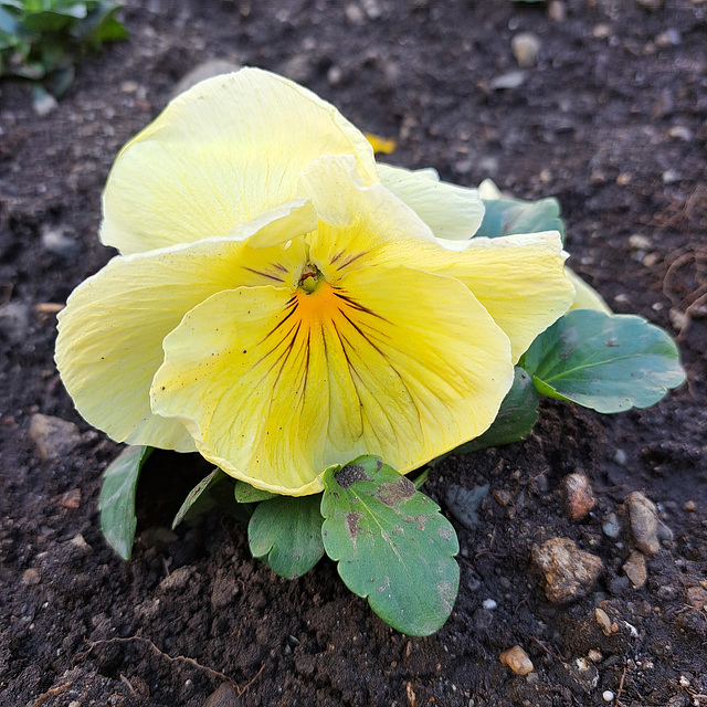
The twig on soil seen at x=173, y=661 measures 0.1 centimeters across.
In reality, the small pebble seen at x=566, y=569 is 0.9 centimeters wide.
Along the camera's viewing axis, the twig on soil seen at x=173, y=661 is 16.0 centimeters out.
